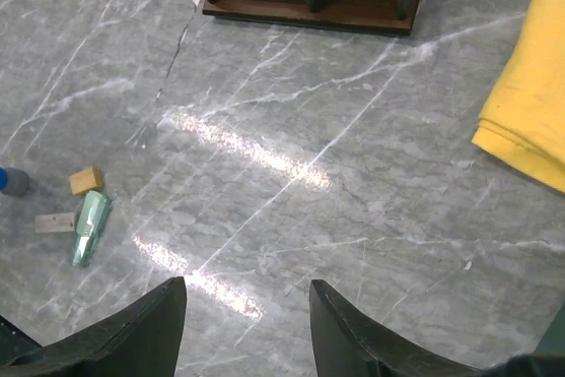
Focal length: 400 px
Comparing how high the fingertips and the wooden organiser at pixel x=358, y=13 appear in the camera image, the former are lower.
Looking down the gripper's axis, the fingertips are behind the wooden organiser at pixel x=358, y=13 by 28.5 centimetres.
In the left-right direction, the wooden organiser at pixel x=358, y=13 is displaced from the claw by 8.8 centimetres right.
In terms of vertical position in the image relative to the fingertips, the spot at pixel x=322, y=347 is further down.
